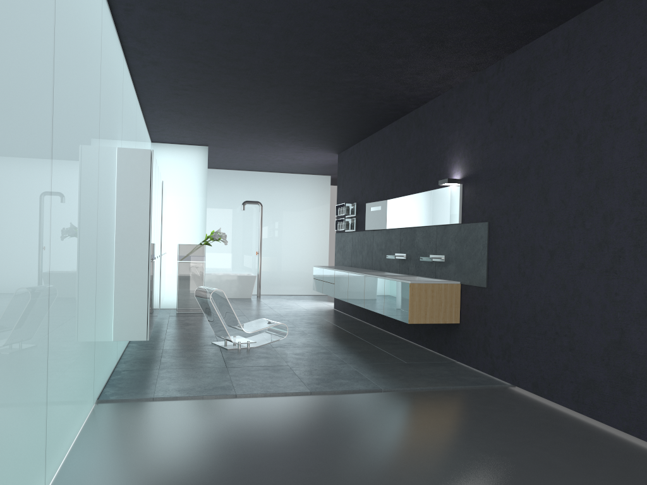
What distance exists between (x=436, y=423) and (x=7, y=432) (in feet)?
11.3

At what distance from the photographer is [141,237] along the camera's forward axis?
646cm

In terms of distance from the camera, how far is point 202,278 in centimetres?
1220

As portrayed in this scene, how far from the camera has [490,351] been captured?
22.1 feet

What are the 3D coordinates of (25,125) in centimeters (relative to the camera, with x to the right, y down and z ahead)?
(-145, -63, 273)

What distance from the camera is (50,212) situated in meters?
3.28

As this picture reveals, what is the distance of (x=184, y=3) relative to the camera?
5347 millimetres

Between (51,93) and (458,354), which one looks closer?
(51,93)

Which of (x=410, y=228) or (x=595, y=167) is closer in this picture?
(x=595, y=167)

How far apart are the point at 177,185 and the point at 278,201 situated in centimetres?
485

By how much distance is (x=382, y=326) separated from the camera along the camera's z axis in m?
10.4

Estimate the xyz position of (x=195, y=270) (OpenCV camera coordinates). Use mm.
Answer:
(-2777, 345, 12159)

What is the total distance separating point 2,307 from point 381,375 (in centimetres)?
481

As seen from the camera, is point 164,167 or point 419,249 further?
point 164,167

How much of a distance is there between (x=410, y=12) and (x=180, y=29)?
2.44 metres

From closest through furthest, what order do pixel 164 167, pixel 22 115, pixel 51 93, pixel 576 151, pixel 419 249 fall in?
pixel 22 115 → pixel 51 93 → pixel 576 151 → pixel 419 249 → pixel 164 167

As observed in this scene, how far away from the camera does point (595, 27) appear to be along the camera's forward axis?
202 inches

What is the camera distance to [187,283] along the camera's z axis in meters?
12.1

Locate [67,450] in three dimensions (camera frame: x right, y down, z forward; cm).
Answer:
(-181, 139, 397)

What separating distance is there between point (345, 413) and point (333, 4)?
3.82 meters

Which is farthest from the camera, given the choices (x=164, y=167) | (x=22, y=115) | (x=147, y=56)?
(x=164, y=167)

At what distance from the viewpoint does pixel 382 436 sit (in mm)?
4510

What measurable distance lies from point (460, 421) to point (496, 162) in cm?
324
